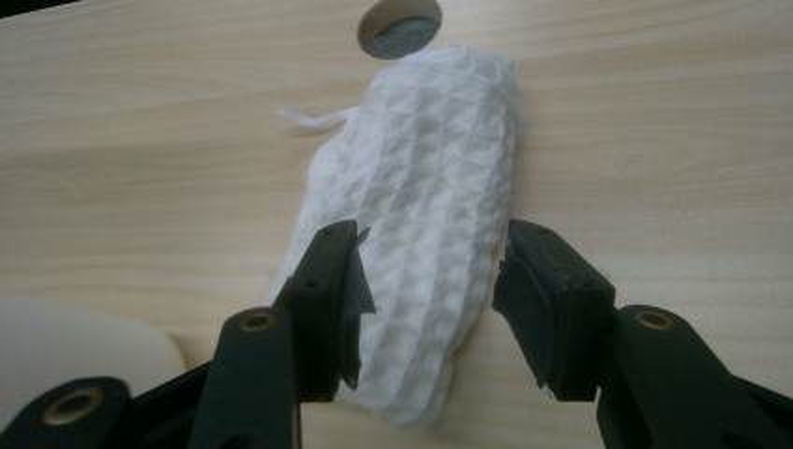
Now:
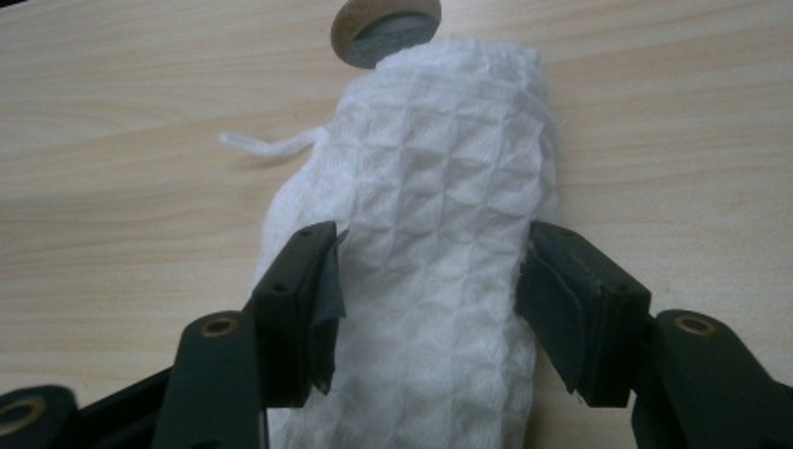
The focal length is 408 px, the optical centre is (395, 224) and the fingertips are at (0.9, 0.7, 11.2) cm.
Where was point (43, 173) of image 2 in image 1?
[131, 128]
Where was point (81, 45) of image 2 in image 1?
[159, 31]
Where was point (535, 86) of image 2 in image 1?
[505, 83]
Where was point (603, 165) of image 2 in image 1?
[544, 134]
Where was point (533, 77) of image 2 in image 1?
[505, 77]
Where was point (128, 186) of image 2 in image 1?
[197, 139]
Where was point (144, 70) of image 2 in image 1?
[211, 53]
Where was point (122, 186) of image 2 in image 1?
[193, 139]
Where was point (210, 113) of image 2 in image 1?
[263, 88]
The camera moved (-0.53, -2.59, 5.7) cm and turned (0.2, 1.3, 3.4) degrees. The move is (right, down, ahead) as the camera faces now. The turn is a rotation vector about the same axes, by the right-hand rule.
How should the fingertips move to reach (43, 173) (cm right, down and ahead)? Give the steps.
Same point in image 1: (131, 128)
Lens distortion: small
Corrected for the turn = (131, 128) rotated by (-0.2, -1.3, -3.4) degrees = (113, 144)
Shift in x = 113 − 43 = 70 px
Pixels from centre = 113 − 395 = -282 px
Depth = (focal length × move right − pixels from centre × move ahead) / shift = (408 × (-0.53) − (-282) × 5.7) / 70 = (-216.24 − (-1607.4)) / 70 = 1391.16 / 70 = 19.9 cm
Right of the camera ≈ -17.4 cm
Down from the camera ≈ -2.5 cm
Offset = (right, down, depth) − fingertips = (-17.4, -2.5, 19.9) − (0.9, 0.7, 11.2) = (-18.3, -3.2, 8.7) cm
Between the fingers? no
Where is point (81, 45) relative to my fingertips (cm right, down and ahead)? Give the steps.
Same point in image 1: (159, 31)
Lens distortion: small
Corrected for the turn = (159, 31) rotated by (-0.2, -1.3, -3.4) degrees = (136, 45)
Shift in x = 136 − 81 = 55 px
Pixels from centre = 136 − 395 = -259 px
Depth = (focal length × move right − pixels from centre × move ahead) / shift = (408 × (-0.53) − (-259) × 5.7) / 55 = (-216.24 − (-1476.3)) / 55 = 1260.06 / 55 = 22.9 cm
Right of the camera ≈ -17.8 cm
Down from the camera ≈ -10.1 cm
Offset = (right, down, depth) − fingertips = (-17.8, -10.1, 22.9) − (0.9, 0.7, 11.2) = (-18.7, -10.8, 11.7) cm
Between the fingers? no
